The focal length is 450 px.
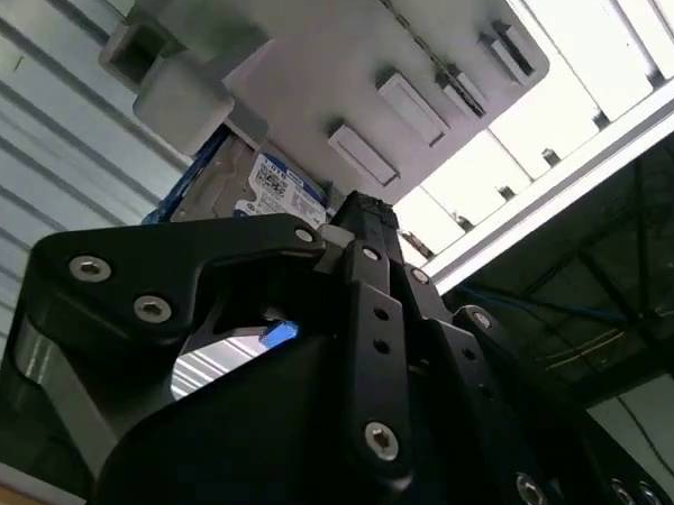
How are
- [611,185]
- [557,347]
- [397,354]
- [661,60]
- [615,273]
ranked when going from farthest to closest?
[557,347] > [615,273] > [611,185] > [661,60] > [397,354]

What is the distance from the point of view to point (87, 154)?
33.1 cm

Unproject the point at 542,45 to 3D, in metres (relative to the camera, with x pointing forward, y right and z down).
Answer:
(0.284, 0.133, -0.134)

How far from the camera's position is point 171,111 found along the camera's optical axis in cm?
16.8

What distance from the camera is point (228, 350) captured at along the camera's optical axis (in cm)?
44.2

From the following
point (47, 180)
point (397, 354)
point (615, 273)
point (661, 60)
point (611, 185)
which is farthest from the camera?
point (615, 273)

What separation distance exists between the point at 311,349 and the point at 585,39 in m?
0.300

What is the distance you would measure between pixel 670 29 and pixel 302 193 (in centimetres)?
25.6

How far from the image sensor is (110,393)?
6.6cm

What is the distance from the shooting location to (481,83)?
0.949 ft

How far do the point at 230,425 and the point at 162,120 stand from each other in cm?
14.1

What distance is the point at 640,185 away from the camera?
3.864 feet

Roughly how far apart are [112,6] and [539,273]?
1.328m

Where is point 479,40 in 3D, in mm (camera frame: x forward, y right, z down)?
(275, 89, -133)

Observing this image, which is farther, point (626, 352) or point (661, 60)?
point (626, 352)

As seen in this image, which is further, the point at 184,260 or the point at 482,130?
the point at 482,130

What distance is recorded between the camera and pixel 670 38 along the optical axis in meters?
0.280

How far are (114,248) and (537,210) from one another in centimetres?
33.7

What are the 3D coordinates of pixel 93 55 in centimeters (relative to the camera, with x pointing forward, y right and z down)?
(29.2, -16.2, -13.1)

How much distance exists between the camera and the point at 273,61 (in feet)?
0.934

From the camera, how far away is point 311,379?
0.079m

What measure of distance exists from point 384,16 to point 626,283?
1391 millimetres

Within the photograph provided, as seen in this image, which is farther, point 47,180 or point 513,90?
point 47,180
